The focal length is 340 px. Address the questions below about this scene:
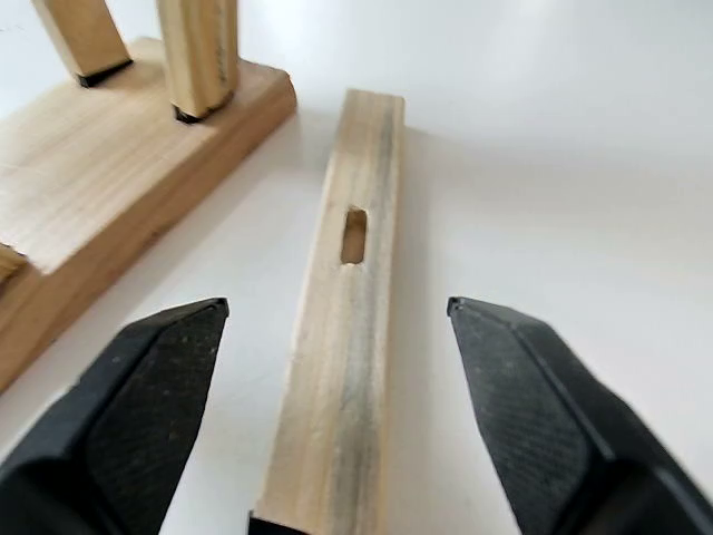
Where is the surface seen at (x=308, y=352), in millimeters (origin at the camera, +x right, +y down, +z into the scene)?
(-14, 22, 111)

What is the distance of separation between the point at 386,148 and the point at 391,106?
3.5 cm

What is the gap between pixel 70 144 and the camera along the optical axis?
0.164 m

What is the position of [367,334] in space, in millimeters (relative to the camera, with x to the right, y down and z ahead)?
(6, 16, 115)

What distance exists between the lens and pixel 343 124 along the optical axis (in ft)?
0.581

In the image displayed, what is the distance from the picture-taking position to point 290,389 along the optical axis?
0.105 meters

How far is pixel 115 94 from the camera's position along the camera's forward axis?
18.5 cm

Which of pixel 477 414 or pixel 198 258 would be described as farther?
pixel 198 258

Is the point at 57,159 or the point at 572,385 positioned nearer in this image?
the point at 572,385

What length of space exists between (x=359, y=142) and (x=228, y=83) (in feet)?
0.244

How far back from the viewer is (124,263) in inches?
5.96

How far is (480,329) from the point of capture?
0.082 m

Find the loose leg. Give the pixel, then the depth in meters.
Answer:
(339, 369), 0.108 meters

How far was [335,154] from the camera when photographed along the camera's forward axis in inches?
6.49

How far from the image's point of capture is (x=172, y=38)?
14.6cm

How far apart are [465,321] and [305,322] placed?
0.053 meters

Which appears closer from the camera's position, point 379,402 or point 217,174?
point 379,402

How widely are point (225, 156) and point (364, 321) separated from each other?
0.126m
